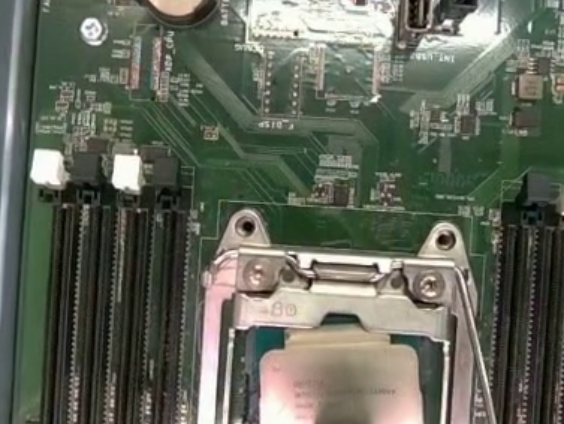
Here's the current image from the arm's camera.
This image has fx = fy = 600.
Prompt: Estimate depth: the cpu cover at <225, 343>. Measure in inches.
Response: 6.5 inches

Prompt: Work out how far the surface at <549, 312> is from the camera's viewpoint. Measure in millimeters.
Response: 160 millimeters

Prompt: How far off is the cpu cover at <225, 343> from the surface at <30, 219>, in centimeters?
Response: 6.4 centimeters

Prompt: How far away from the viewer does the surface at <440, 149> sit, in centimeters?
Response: 16.5 centimeters

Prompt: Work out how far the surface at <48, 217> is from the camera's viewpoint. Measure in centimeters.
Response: 16.7 centimeters

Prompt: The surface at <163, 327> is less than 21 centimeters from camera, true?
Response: yes

